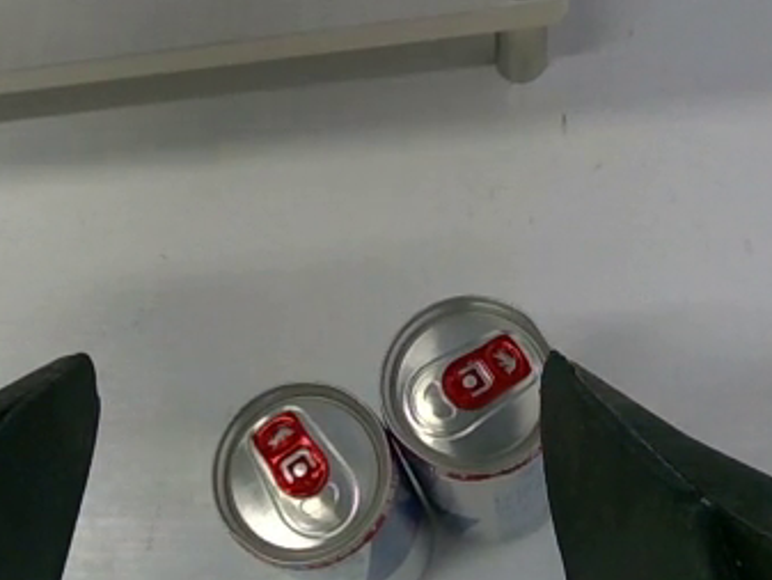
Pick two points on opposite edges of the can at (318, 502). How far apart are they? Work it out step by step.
True span ≈ 4.8 cm
Edge pixels: (240, 542), (397, 463)
Span in pixels = √((397 − 240)² + (542 − 463)²) = 176 px
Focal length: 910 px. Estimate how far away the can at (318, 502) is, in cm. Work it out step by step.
Depth = focal length × true span / span in pixels = 910 × 4.8 / 176 = 24.8 cm
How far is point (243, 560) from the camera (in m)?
0.374
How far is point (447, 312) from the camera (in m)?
0.263
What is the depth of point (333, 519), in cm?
24.4
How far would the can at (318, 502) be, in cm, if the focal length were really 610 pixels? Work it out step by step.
Depth = focal length × true span / span in pixels = 610 × 4.8 / 176 = 16.6 cm
